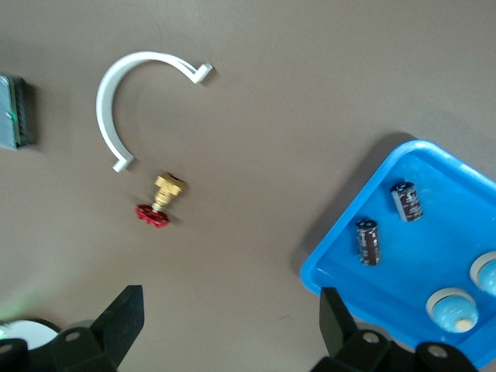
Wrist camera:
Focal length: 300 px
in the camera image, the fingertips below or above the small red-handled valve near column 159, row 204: below
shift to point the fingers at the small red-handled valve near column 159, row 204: left by 12 centimeters; up by 2 centimeters
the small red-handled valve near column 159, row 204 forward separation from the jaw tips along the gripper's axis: 27 centimeters
